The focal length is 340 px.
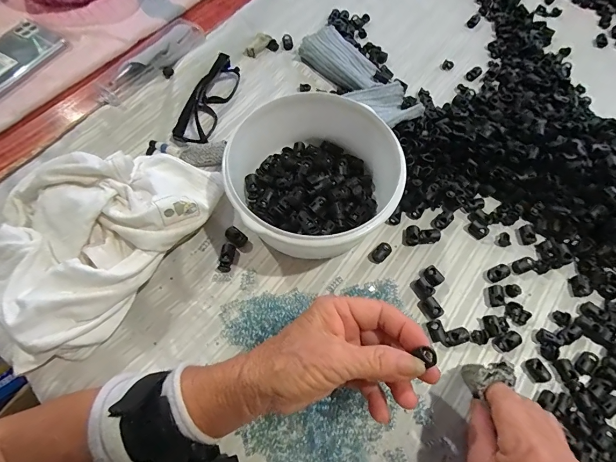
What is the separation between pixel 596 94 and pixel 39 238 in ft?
2.15

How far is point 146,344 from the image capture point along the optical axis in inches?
12.01

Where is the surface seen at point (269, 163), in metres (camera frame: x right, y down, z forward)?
(-0.044, -0.076, 0.378)

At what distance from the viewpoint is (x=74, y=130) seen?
41.1cm

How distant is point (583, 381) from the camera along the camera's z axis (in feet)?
0.98

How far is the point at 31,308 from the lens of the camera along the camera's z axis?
0.26 m

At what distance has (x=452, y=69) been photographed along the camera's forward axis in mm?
463

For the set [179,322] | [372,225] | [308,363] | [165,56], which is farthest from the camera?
[165,56]

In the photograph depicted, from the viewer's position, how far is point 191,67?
434mm

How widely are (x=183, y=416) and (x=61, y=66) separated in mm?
492

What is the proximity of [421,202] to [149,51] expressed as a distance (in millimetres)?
385

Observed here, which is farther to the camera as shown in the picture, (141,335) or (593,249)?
(593,249)

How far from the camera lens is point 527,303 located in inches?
12.95

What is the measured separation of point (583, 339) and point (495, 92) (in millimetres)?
302

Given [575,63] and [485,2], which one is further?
[485,2]

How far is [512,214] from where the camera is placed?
14.34 inches

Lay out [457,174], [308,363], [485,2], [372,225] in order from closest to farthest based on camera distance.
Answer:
[308,363] < [372,225] < [457,174] < [485,2]

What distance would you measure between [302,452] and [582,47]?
2.073 feet

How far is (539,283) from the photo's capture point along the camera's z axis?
0.34 meters

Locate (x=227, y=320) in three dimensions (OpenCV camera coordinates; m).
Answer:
(-0.075, 0.084, 0.316)

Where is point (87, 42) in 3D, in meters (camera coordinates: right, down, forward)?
(-0.314, -0.269, 0.482)

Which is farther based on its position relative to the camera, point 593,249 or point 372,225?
point 593,249

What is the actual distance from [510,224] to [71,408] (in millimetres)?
430
